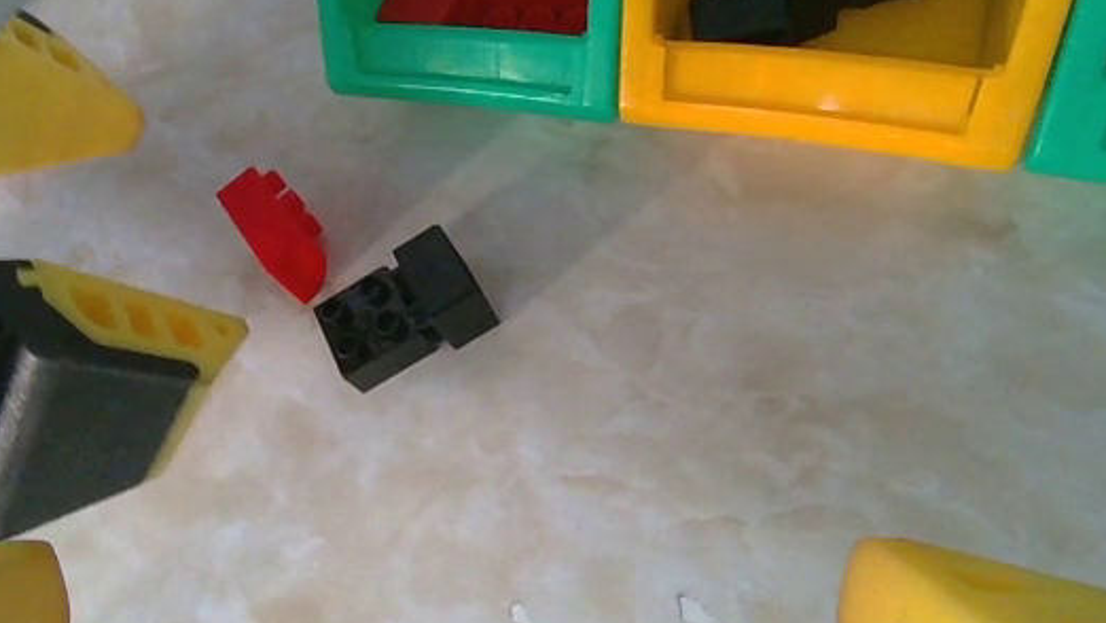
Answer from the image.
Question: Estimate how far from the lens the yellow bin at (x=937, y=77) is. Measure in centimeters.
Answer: 24.1 cm

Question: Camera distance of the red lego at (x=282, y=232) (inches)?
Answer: 12.3 in

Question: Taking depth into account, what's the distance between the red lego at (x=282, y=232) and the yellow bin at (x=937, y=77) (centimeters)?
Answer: 22.1 cm

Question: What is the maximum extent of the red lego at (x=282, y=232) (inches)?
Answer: 2.1 in

